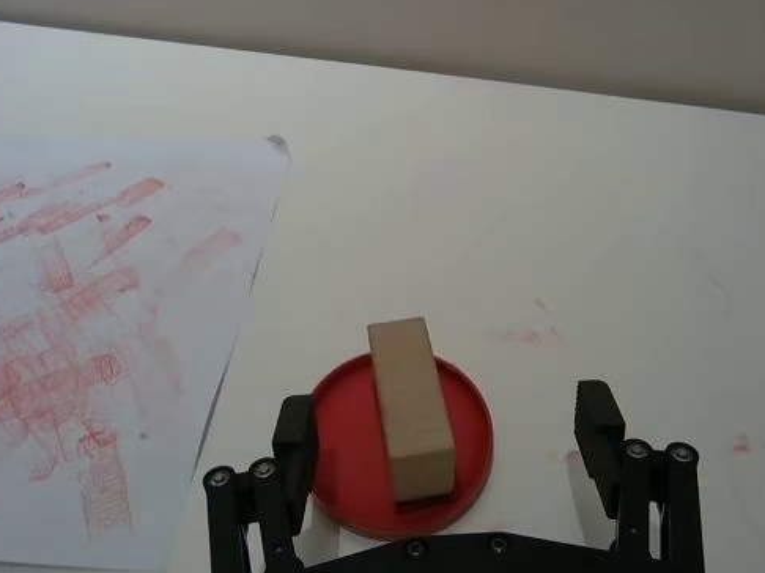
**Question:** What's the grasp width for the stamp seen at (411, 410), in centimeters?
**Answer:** Close to 1.8 cm.

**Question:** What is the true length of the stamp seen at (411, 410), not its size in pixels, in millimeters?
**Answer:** close to 53 mm

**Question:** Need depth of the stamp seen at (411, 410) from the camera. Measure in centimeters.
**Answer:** I'd say 17.6 cm.

